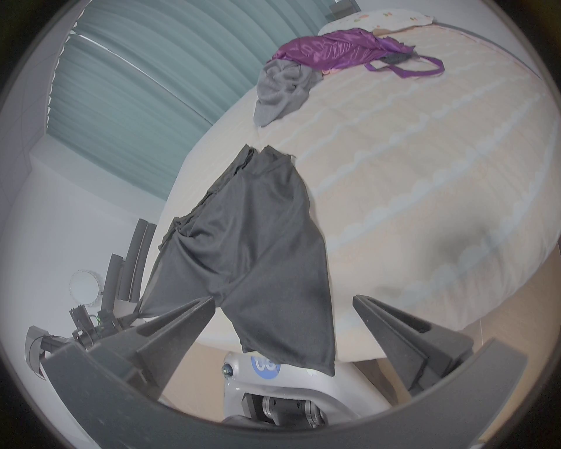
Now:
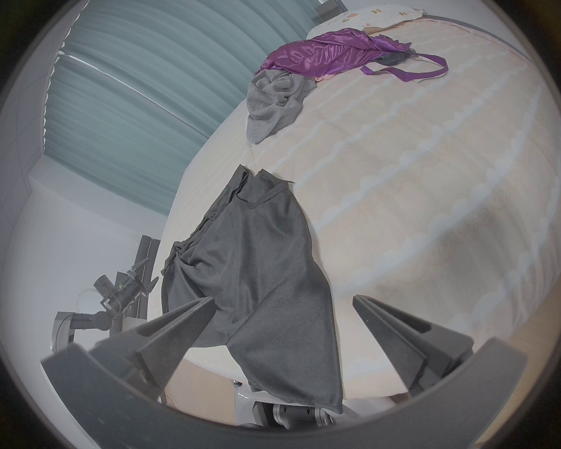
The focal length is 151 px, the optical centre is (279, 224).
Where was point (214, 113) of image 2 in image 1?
[220, 101]
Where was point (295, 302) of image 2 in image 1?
[291, 255]
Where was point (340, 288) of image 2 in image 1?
[334, 241]
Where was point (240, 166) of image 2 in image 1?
[246, 145]
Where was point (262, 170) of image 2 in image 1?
[268, 146]
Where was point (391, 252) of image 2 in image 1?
[379, 209]
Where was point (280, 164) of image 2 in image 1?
[284, 143]
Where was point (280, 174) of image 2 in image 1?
[283, 150]
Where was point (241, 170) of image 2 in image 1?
[247, 149]
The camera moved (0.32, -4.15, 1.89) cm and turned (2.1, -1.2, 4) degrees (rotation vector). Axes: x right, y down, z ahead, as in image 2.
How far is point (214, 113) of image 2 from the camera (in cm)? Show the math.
Same point in image 1: (220, 101)
Lens distortion: too large to triangulate
Depth ≈ 121.0 cm
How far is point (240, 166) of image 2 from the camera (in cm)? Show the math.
Same point in image 1: (246, 145)
Lens distortion: too large to triangulate
Depth ≈ 35.3 cm
